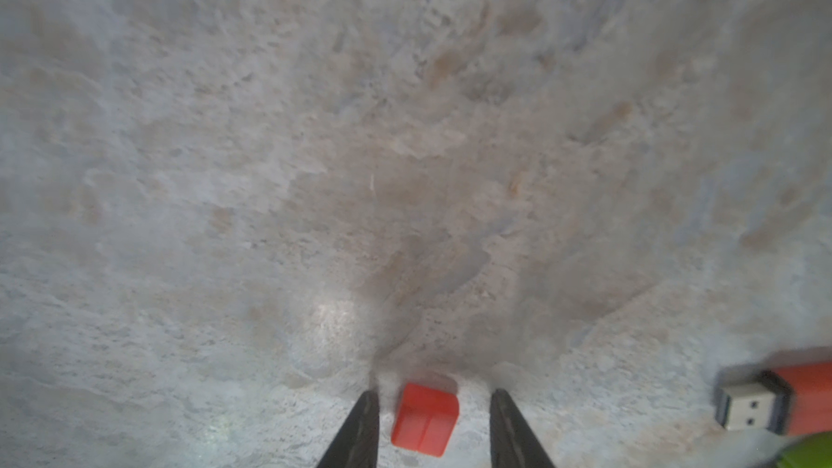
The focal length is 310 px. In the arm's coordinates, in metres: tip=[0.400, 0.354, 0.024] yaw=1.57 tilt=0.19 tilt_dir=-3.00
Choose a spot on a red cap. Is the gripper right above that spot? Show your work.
Red cap: pixel (425, 417)
Where the gripper would land: (436, 403)
Error right in the picture ≈ -0.003 m
Error up in the picture ≈ 0.000 m
Picture right, in the arm's axes = (cos(yaw), sin(yaw)) = (cos(1.57), sin(1.57)) = (0.001, 1.000)
Picture up, in the arm's axes = (-sin(yaw), cos(yaw)) = (-1.000, 0.001)
Move = error right × picture right + error up × picture up = -0.003 × (0.001, 1.000) + 0.000 × (-1.000, 0.001) = (0.000, -0.003) m
New position = tip + move = (0.400, 0.354) + (0.000, -0.003) = (0.400, 0.351) m
Length of the move = √(0.000² + (-0.003)²) = 0.003 m
Lined up (within 0.02 m)? 0.003 < 0.02, so yes
